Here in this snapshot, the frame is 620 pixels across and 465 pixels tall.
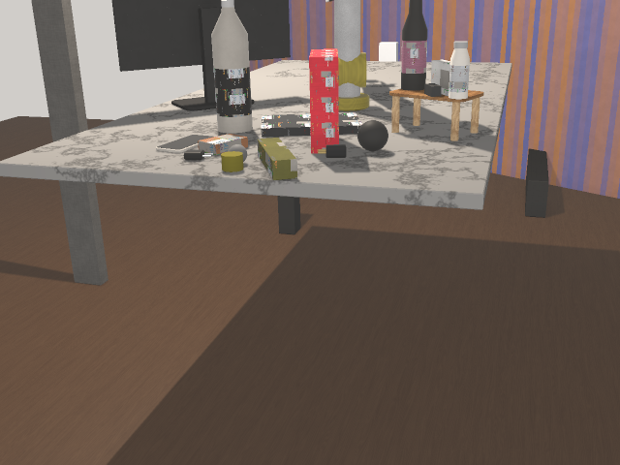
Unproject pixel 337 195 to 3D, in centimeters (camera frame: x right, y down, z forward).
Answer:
(5.1, -6.9, 127.5)

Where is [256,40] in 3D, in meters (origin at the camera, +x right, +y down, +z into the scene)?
(-0.165, -0.590, 2.120)

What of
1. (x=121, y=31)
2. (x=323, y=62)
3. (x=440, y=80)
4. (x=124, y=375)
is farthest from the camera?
(x=124, y=375)

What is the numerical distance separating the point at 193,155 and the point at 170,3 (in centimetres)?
72.0

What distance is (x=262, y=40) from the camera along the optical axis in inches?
83.83

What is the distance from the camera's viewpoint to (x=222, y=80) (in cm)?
166.9

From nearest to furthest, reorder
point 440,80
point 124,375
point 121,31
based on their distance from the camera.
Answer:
point 440,80, point 121,31, point 124,375

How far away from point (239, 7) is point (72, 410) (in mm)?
1376

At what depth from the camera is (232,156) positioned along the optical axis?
1355mm

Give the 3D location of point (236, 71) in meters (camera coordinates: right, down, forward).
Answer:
(-0.176, -0.388, 1.660)

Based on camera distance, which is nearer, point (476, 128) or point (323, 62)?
point (323, 62)

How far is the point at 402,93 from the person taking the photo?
1.62 m

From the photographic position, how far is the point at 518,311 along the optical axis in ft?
9.22

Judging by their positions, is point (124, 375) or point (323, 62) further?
point (124, 375)

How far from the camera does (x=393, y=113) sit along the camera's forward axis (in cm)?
165.7

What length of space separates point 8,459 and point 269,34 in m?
1.48

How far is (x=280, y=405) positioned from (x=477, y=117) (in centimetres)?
113.3

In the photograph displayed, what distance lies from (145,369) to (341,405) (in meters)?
0.73

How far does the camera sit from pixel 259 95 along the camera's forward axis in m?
2.25

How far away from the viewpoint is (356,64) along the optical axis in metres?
1.92

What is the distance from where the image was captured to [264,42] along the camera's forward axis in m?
2.14

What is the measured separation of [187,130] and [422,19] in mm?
637

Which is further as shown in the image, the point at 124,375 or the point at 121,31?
the point at 124,375
